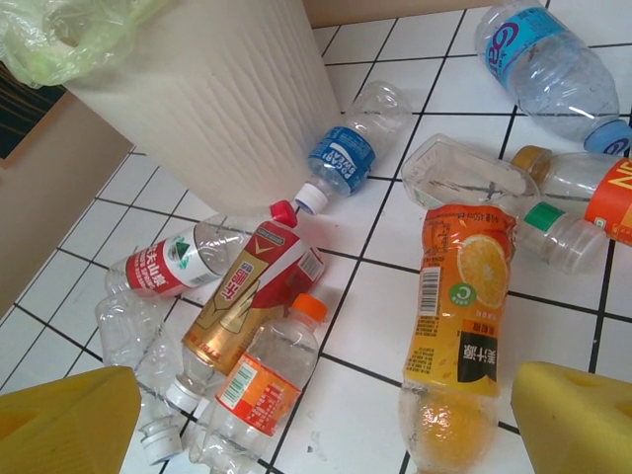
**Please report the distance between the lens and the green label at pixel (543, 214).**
That's 288 mm.

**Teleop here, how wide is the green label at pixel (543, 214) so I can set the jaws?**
That'd be about 22 mm.

